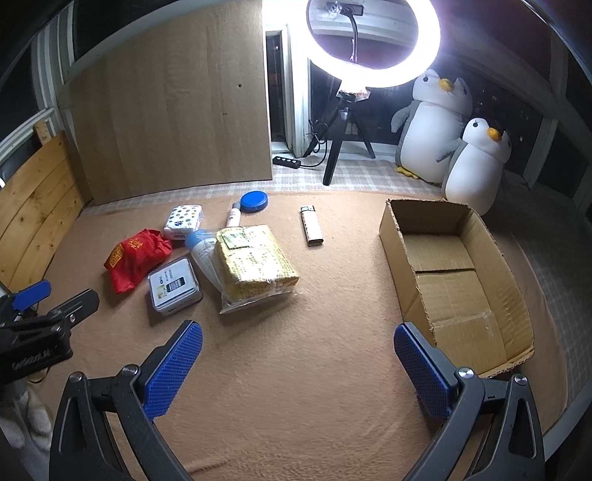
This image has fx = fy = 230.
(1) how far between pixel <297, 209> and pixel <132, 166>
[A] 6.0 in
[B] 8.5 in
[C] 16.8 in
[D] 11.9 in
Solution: [C] 16.8 in
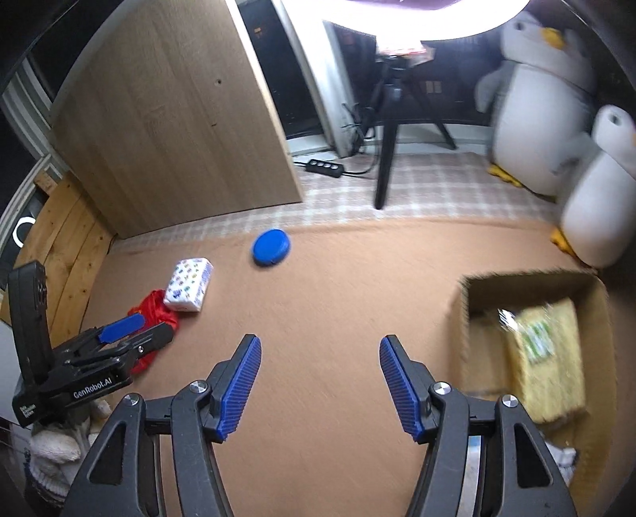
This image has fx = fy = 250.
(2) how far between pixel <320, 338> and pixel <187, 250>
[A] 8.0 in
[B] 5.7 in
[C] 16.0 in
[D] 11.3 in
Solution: [D] 11.3 in
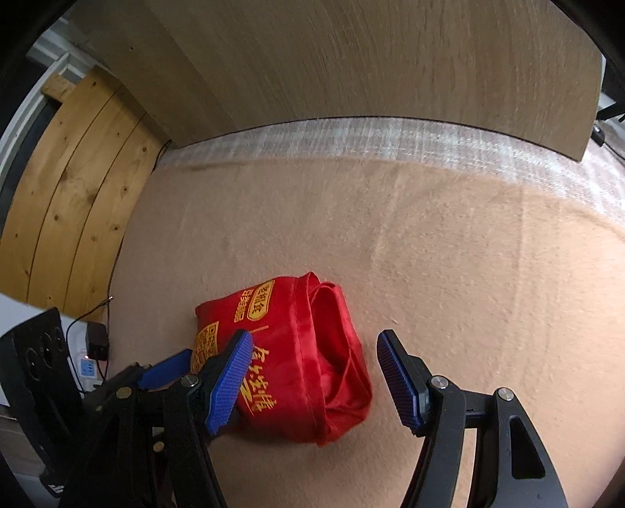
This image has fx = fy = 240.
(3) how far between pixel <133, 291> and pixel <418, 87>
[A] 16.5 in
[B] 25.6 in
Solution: [A] 16.5 in
